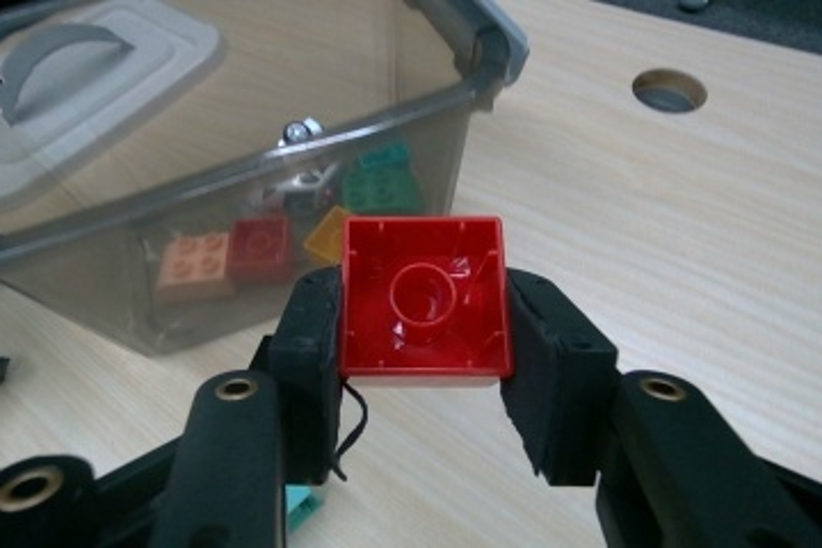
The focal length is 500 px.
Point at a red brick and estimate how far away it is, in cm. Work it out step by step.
Location: (421, 300)
Edges: (426, 218), (426, 373)
Apparent size = 373 - 218 = 155 px
Physical size ≈ 3.1 cm
Depth = focal length * physical size / apparent size = 500 * 3.1 / 155 = 10.0 cm
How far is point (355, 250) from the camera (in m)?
0.109
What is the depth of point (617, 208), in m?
0.304
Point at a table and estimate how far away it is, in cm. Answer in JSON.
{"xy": [695, 263], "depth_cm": 27.9}
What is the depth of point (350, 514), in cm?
22.8
